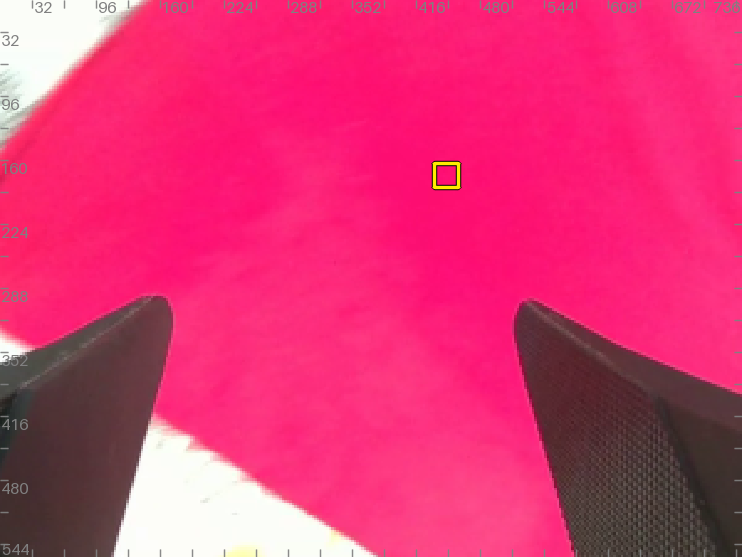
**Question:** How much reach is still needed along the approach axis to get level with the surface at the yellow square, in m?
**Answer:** Only counting the approach direction, the surface at the yellow square is forward of the fingertip plane by 0.127 m.

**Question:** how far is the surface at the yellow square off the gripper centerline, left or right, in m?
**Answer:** To be in line with the surface at the yellow square, the fingertips should slide 0.051 m right.

